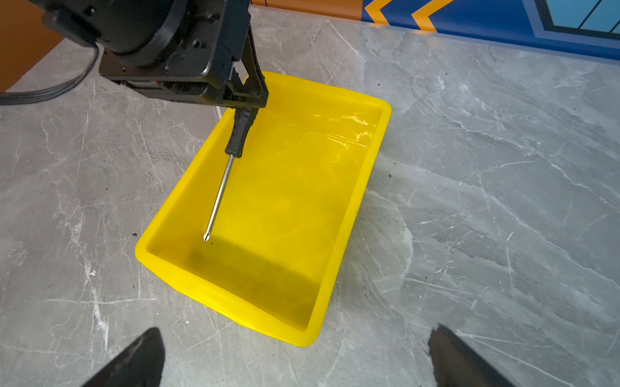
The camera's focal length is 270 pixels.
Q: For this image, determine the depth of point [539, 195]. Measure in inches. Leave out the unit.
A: 12.6
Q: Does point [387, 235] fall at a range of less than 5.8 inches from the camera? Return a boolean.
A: false
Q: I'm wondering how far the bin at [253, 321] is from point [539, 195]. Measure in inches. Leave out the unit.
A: 13.4
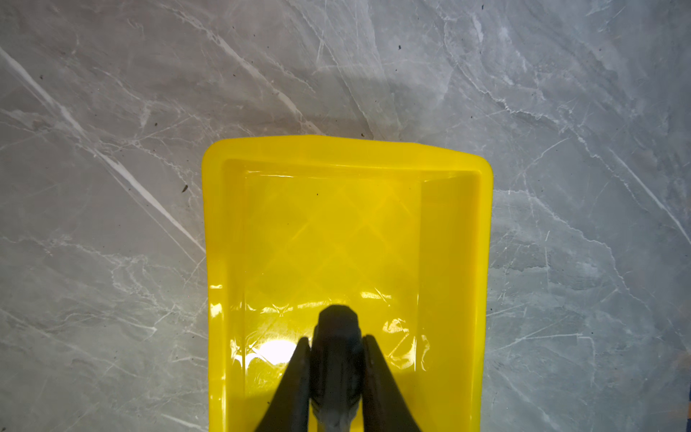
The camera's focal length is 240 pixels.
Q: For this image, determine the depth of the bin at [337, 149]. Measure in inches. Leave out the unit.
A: 5.5
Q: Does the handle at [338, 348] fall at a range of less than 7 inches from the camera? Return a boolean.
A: true
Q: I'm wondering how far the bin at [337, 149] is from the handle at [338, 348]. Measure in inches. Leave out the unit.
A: 3.8
